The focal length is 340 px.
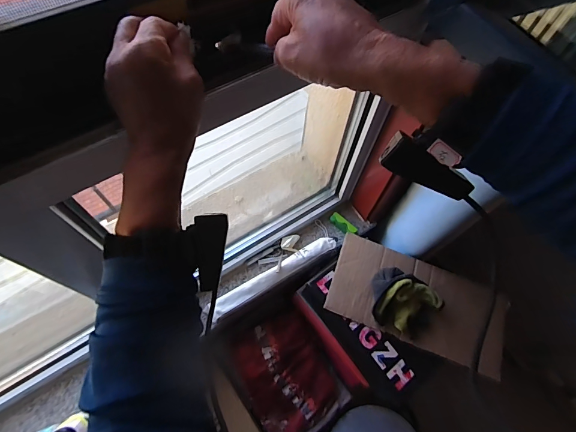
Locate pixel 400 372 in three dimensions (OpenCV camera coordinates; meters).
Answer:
(0.228, 0.318, 0.702)

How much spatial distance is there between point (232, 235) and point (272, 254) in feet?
0.408

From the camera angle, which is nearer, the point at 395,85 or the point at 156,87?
the point at 395,85

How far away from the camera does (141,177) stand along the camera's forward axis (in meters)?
0.294

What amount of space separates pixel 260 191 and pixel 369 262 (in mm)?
382

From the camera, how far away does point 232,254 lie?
82.4 centimetres

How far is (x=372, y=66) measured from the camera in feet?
0.755

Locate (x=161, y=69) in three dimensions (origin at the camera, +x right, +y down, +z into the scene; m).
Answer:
(-0.103, -0.119, 0.270)

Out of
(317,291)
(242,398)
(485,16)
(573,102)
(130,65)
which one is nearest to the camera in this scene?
(573,102)

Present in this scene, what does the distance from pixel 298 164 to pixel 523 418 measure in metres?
0.866

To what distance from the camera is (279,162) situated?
103.9 cm

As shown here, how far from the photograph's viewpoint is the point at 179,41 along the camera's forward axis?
31.3cm

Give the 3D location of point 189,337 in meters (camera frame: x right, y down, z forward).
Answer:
(-0.086, 0.105, 0.295)

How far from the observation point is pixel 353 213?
0.928m

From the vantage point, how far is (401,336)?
2.353ft

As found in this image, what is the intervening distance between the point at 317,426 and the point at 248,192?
647 mm

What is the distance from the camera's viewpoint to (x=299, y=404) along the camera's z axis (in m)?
0.890

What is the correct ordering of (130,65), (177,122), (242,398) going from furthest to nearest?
(242,398), (177,122), (130,65)

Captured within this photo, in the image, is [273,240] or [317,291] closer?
[317,291]

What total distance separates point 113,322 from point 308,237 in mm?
665

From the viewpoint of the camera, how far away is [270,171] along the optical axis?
1.019m

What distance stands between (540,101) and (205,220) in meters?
0.261

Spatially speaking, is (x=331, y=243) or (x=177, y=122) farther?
(x=331, y=243)
